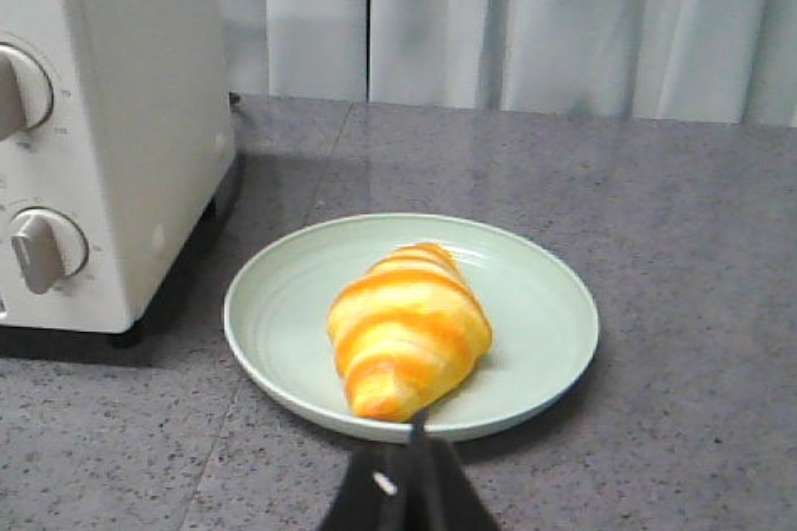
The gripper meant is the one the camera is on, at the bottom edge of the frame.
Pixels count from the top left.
The TCP must translate sideways to align with the plate seen at (536, 302), by 0.078m to the right.
Depth-wise, along the approach, the bread seen at (406, 327) lies in front of the fingers by 0.256m.
